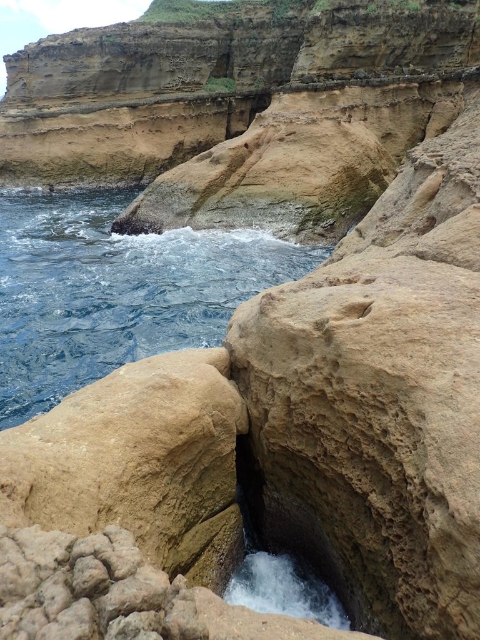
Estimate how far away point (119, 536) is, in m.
2.414
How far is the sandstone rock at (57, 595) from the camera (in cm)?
203.7
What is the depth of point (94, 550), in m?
2.260
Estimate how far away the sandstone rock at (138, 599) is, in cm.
203.3
